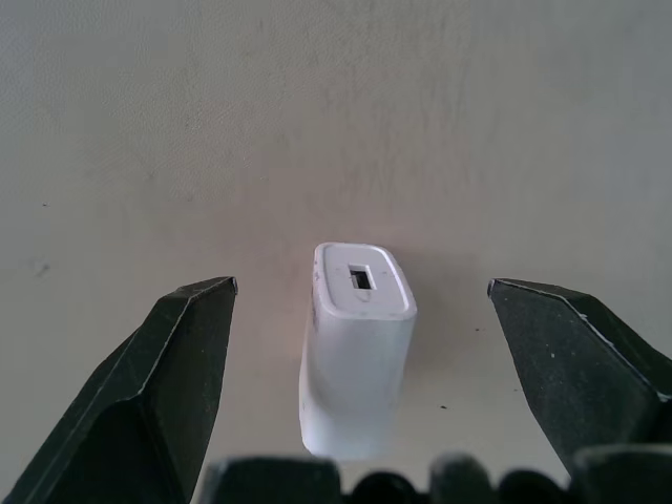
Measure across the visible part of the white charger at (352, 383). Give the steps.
Real span ≈ 5.6 cm
Opposite edges: (343, 459), (370, 245)
Apparent span = √((370 - 343)² + (459 - 245)²) = 216 px
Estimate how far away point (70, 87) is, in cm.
10.6
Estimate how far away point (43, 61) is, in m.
0.103
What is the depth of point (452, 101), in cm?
11.4
